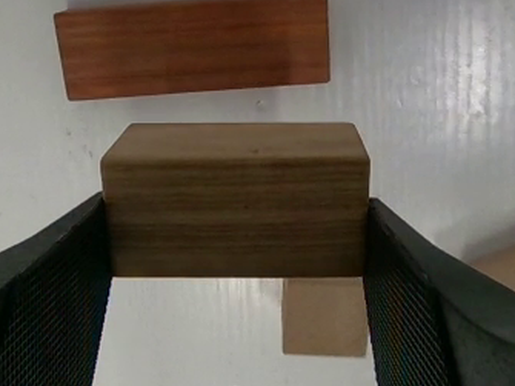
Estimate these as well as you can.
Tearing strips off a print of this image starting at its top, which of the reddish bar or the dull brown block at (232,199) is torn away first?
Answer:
the reddish bar
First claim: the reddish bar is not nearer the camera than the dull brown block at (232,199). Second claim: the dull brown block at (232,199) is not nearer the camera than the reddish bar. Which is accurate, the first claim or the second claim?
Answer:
the first claim
